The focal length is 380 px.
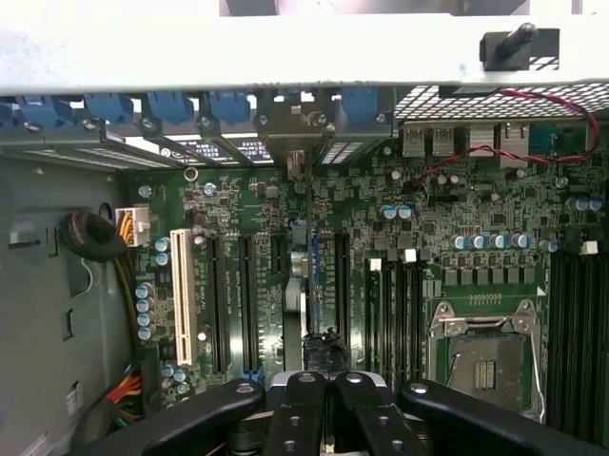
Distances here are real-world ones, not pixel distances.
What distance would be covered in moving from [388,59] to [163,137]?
3.28 inches

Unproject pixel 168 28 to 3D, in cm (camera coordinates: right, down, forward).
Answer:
(-3.2, -4.9, 8.9)

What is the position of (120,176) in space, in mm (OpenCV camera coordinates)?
(-117, -36, 238)

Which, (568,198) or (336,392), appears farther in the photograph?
(568,198)

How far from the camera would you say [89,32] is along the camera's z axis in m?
0.09

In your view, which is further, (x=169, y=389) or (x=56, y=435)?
(x=169, y=389)

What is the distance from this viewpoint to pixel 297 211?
242 mm

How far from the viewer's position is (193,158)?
0.20m

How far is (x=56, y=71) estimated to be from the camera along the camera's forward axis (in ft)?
0.29

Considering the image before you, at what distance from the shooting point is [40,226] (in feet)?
0.55

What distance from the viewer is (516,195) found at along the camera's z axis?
0.24 meters

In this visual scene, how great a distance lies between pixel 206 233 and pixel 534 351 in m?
0.23

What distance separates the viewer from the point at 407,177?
0.787ft

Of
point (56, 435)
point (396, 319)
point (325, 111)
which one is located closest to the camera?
point (325, 111)

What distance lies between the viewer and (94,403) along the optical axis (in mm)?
197

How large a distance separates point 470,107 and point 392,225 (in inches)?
3.46

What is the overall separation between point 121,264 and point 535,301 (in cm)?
27.0

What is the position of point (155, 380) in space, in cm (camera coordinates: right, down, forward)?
(-9.5, 9.5, 23.8)

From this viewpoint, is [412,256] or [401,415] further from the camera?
[412,256]

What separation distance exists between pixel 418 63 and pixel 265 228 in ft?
0.54

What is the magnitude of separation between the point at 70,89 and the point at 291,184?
0.519 ft

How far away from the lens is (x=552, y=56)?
91 millimetres

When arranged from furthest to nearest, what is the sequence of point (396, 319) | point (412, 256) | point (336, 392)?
point (396, 319)
point (412, 256)
point (336, 392)
